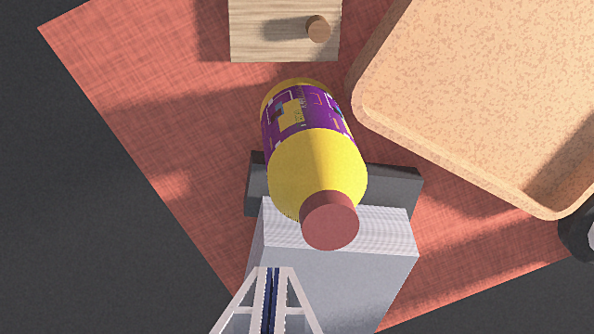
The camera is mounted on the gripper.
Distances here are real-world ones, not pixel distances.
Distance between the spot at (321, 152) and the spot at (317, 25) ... 9.5 centimeters
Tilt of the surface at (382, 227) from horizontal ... 77 degrees
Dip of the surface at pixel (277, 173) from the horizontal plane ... 61 degrees
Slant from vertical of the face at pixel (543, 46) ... 90 degrees
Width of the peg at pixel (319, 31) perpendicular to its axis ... 1.5 centimeters
